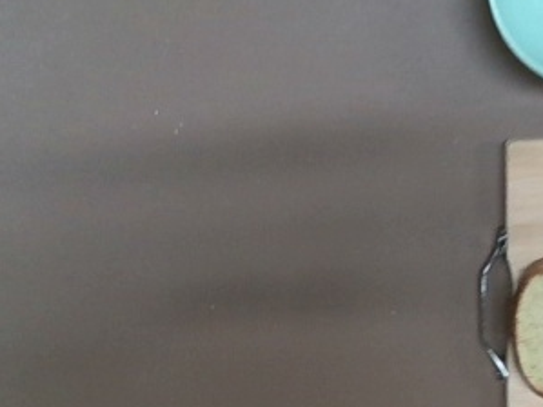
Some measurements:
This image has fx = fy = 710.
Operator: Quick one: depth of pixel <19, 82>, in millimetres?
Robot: 526 millimetres or so.
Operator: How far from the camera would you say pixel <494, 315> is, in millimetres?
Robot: The depth is 484 millimetres.
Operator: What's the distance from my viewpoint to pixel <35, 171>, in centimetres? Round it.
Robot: Depth: 54 centimetres.
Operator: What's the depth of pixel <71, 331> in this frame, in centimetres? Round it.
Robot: It's roughly 56 centimetres from the lens.
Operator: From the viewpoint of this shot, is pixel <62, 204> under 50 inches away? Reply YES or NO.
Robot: YES
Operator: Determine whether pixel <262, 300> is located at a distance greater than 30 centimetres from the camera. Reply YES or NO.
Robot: YES
